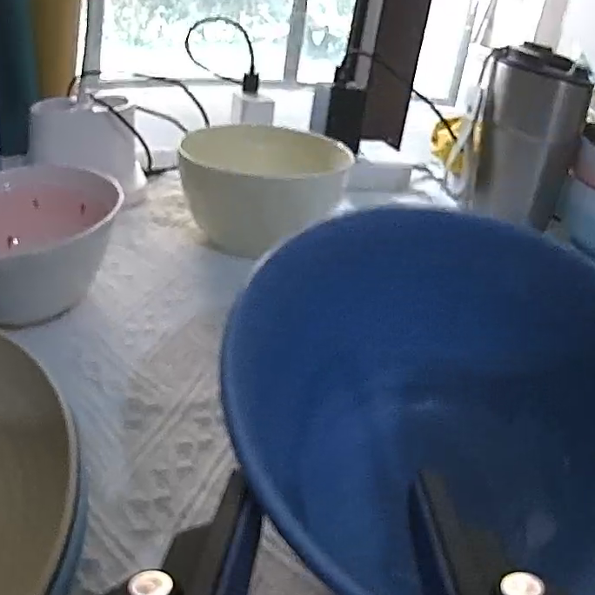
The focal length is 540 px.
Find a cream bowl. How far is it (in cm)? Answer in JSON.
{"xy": [264, 194], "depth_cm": 29.9}
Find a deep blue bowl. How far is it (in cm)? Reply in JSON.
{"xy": [464, 385], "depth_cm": 21.0}
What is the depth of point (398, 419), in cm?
19.7
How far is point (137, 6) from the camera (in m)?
1.518
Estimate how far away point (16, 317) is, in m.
0.239
